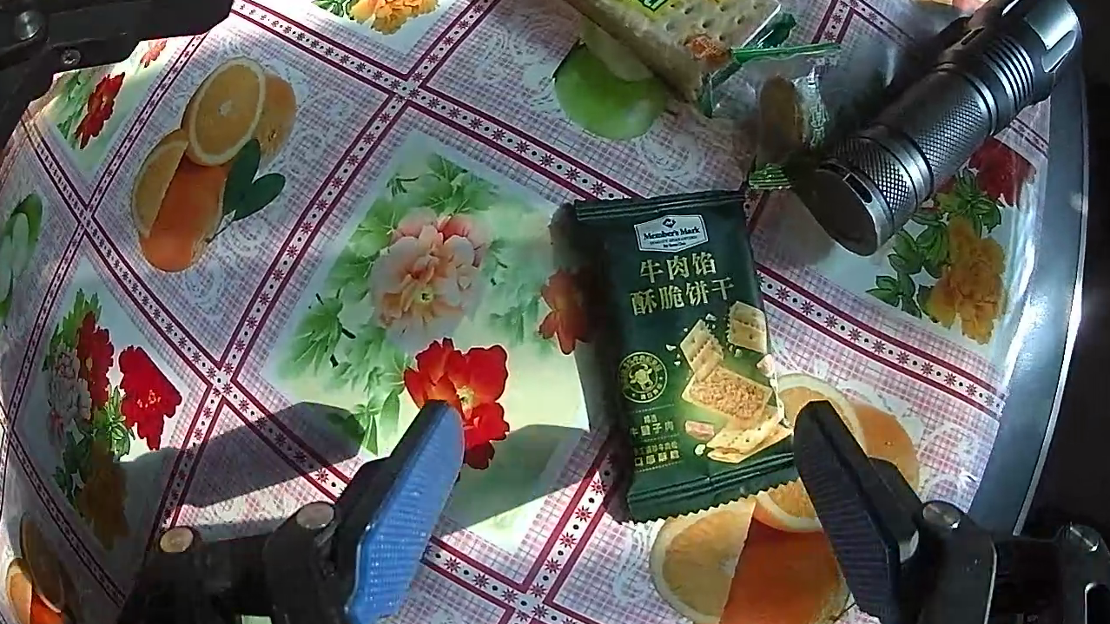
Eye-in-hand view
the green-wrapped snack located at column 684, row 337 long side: 0.091 meters
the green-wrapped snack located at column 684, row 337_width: 0.046 meters
